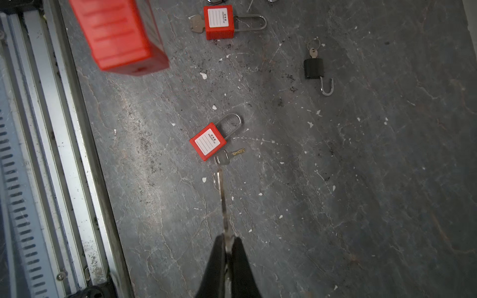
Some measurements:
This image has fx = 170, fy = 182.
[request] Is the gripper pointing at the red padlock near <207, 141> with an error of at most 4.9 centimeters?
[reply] Yep.
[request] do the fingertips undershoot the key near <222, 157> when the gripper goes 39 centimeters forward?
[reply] Nope.
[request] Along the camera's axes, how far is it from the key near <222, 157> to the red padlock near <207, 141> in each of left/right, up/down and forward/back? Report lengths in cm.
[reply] 2.2 to the left, 2.5 up, 2.0 back
